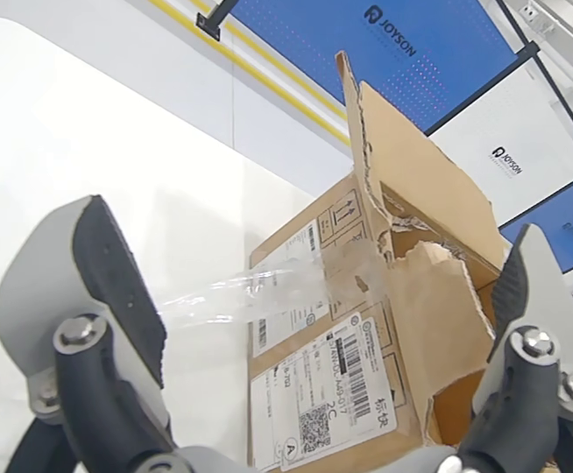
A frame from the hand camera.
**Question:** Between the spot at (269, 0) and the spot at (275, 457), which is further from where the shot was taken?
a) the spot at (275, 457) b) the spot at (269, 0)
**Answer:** b

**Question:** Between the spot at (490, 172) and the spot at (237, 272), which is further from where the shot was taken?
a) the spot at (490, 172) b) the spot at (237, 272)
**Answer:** a

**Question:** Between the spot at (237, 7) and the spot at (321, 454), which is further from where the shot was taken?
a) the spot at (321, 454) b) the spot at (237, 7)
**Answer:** b

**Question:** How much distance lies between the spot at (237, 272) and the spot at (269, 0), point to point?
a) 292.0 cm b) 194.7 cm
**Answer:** b

